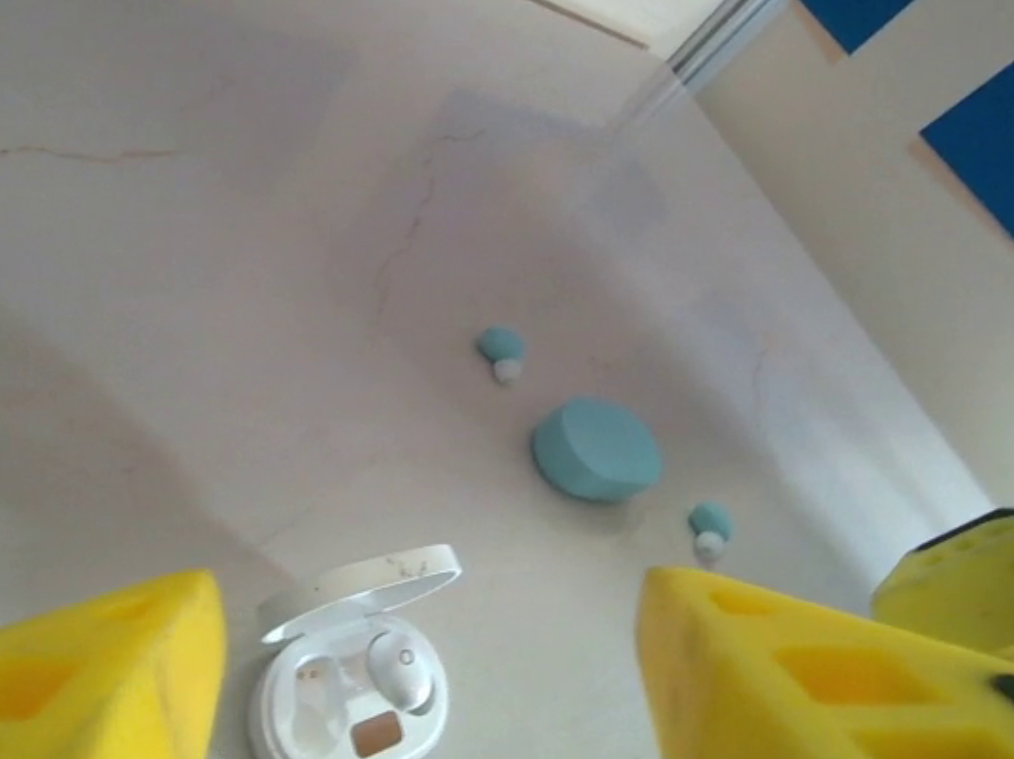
Q: The white charging case at (323, 726) sits toward which compass direction, east or west, if this photo was taken with the camera level and looking north?
A: west
Q: Between saying the white charging case at (323, 726) is on the photo's right and saying it is on the photo's left, which is accurate, the second or the first?
A: the second
